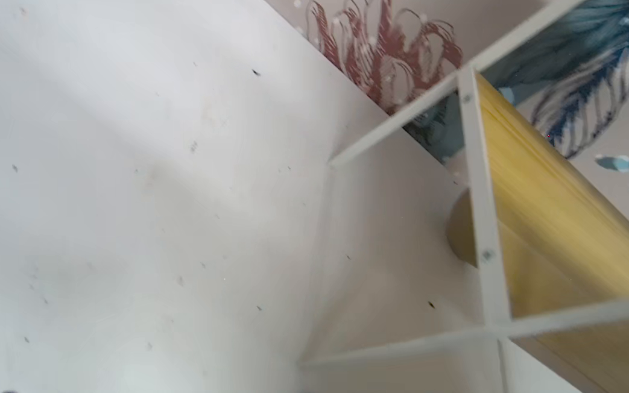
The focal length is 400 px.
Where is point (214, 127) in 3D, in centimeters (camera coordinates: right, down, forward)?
(-9.3, -5.9, 36.0)

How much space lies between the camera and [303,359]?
0.33m

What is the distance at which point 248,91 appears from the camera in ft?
1.35

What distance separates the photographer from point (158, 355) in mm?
249

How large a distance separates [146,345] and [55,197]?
10.8cm

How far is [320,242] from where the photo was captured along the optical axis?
0.40 metres

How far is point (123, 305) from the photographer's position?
245mm

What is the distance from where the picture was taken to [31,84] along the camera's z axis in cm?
25.3

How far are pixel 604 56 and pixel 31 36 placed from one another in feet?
2.03

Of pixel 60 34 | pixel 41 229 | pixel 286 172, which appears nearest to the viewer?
pixel 41 229

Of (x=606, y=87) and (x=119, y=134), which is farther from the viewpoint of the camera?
(x=606, y=87)

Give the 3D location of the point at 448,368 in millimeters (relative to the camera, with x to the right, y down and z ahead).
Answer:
(127, 161, 453)

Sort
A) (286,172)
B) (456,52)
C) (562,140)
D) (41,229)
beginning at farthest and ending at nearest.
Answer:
1. (562,140)
2. (456,52)
3. (286,172)
4. (41,229)

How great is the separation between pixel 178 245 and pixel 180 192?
41 mm

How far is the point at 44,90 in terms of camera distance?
25.8 cm

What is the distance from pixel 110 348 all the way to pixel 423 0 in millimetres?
498

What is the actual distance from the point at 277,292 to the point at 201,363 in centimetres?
8.9

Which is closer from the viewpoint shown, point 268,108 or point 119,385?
point 119,385

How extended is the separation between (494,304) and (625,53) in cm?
46.8

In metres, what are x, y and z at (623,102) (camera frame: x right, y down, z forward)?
(0.373, -0.112, 0.603)

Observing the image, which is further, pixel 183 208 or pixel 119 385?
pixel 183 208

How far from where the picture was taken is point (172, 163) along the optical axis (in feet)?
1.03

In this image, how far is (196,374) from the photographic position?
26.3 centimetres
